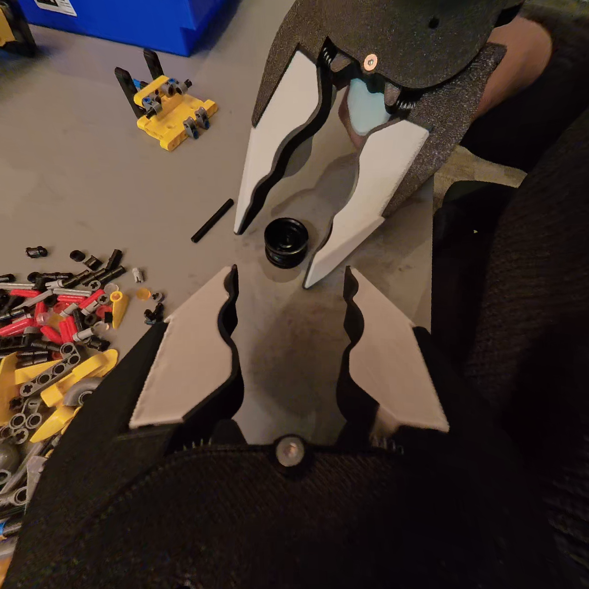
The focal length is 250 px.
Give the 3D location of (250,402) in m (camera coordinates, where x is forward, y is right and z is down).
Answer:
(0.147, -0.026, 0.065)

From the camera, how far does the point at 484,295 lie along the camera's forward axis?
0.525 feet

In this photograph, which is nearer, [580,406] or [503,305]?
[580,406]

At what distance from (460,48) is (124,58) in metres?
0.328

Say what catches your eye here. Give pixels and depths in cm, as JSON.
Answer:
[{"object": "thin black axle", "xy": [213, 221], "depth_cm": 18.8}, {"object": "part-built yellow assembly", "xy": [174, 108], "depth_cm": 22.5}, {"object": "blue bin", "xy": [127, 22], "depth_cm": 24.8}]

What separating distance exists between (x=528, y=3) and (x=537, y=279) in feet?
0.544

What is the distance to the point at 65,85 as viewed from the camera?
0.777ft

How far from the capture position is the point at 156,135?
0.217 metres

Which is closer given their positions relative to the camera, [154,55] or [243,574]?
[243,574]

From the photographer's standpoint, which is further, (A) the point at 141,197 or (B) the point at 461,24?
(A) the point at 141,197

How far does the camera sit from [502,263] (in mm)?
158

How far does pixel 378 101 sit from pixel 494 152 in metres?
0.157

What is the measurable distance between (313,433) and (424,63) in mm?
187

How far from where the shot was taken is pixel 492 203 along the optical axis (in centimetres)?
32.9

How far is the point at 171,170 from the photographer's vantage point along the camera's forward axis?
20.9 cm

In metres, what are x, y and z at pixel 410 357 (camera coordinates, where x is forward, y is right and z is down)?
(0.079, 0.037, 0.020)

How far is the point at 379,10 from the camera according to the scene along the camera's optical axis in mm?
103

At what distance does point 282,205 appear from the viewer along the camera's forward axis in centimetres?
20.4
